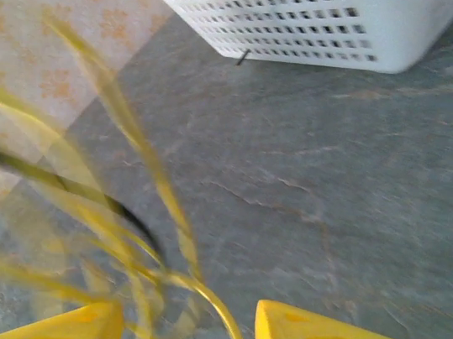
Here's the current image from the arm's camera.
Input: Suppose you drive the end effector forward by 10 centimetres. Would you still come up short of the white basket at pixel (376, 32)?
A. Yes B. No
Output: A
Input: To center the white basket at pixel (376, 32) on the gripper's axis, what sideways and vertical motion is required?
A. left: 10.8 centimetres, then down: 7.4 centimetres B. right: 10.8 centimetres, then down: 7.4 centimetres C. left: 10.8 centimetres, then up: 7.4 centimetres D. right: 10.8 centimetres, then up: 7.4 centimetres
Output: D
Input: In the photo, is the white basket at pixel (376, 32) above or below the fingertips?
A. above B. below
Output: A
